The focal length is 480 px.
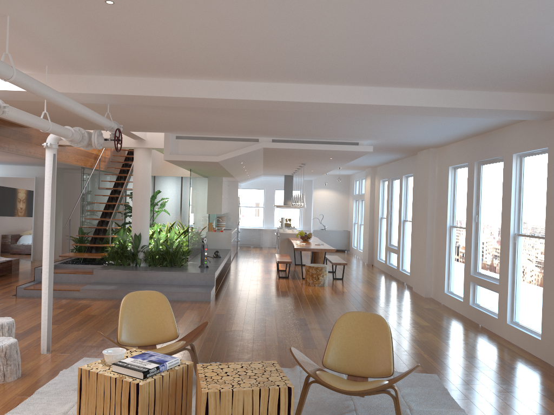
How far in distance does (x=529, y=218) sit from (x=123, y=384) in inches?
197

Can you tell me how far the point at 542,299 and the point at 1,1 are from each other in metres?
5.64

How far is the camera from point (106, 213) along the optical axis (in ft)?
34.1

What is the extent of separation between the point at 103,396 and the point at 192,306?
4.39 metres

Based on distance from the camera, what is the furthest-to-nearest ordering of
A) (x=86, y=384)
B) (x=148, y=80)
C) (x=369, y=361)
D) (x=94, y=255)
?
(x=94, y=255) → (x=148, y=80) → (x=369, y=361) → (x=86, y=384)

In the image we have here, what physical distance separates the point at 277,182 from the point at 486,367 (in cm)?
1329

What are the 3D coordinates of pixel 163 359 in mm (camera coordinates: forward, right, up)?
(3166, -748, -1001)

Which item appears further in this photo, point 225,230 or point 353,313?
point 225,230

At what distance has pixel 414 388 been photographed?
13.8 ft

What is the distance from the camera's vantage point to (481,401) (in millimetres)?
4061

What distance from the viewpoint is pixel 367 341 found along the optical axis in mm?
3860

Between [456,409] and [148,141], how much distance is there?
6.94 metres

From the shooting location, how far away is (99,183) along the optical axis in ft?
35.7

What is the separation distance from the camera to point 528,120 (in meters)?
5.67

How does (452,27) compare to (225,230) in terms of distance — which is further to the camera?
(225,230)

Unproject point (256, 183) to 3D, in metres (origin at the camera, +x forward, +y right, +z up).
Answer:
(17.76, -0.77, 0.87)

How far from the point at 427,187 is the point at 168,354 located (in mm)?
6226

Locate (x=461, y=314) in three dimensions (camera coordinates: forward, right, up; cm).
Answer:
(737, 283, -165)

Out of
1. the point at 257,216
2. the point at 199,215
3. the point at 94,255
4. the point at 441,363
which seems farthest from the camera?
the point at 257,216

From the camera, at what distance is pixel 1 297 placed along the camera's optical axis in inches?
297

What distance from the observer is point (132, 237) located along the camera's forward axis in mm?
8952

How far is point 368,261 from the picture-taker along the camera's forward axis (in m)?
13.4
